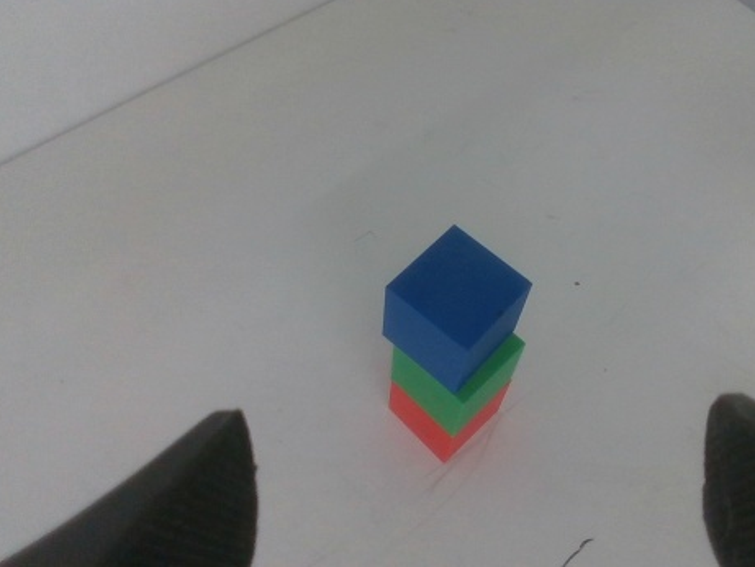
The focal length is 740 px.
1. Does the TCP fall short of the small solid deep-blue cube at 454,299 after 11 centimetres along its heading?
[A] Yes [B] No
A
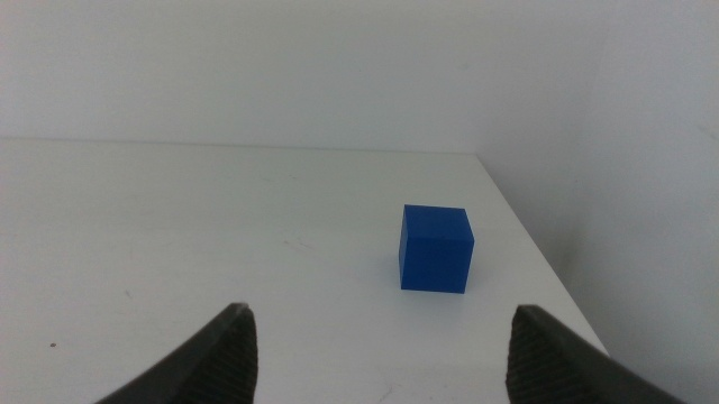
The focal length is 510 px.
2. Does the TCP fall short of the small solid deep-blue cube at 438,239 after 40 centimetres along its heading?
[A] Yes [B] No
B
